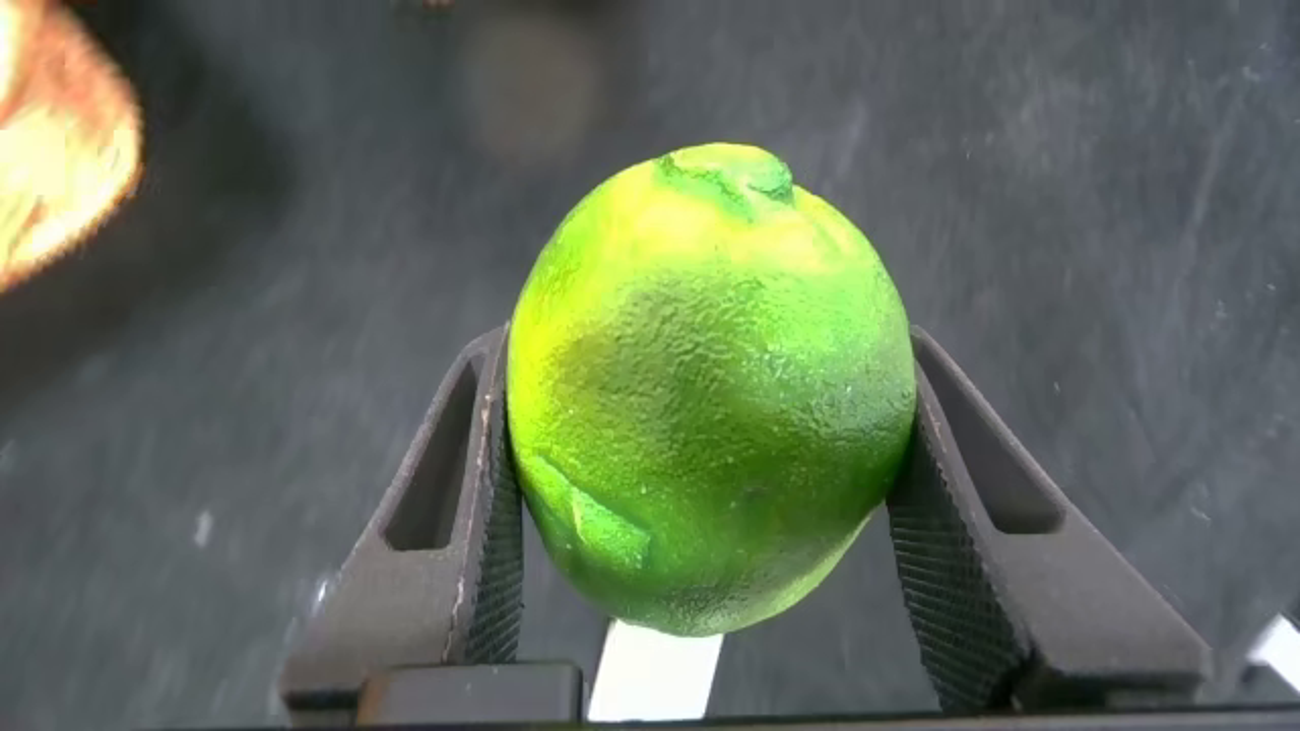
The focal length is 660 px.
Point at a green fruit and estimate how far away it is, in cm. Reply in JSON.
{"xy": [711, 378], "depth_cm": 7.2}
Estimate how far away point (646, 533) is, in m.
0.08
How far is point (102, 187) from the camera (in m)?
0.15
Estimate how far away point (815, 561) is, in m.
0.09
